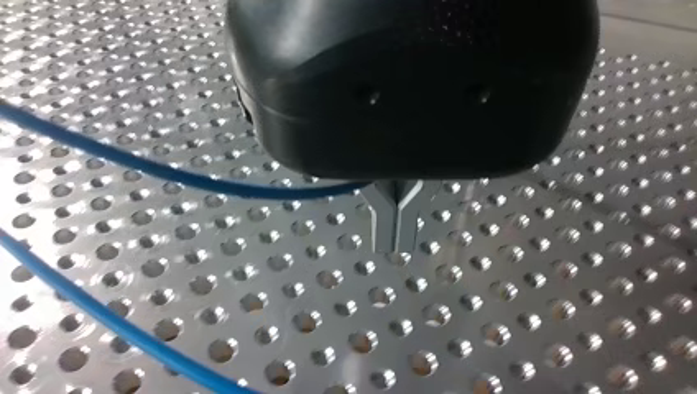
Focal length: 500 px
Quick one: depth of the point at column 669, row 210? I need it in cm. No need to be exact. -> 22 cm
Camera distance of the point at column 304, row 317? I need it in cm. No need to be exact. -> 17 cm
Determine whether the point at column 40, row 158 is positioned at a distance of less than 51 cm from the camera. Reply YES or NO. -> YES
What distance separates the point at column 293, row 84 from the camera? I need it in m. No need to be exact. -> 0.08 m
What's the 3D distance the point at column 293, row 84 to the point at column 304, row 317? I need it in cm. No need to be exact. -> 11 cm
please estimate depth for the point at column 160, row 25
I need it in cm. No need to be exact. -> 33 cm
